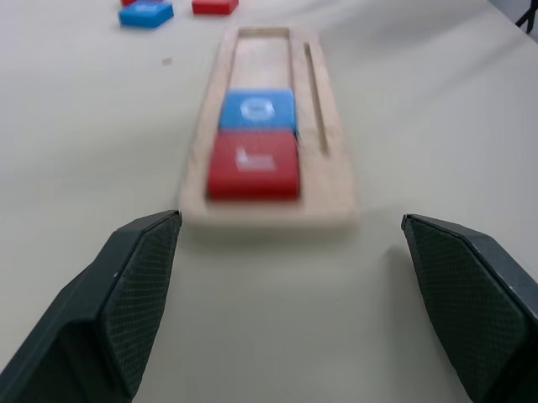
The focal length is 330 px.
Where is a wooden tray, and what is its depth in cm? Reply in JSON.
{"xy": [267, 211], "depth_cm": 10.1}
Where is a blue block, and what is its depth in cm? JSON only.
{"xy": [258, 110], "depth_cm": 12.7}
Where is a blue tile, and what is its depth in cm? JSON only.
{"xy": [147, 13], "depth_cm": 23.4}
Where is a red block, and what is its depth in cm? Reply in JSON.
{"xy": [253, 164], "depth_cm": 10.5}
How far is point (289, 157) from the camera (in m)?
0.107
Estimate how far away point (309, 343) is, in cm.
8.5
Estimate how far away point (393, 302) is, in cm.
9.1
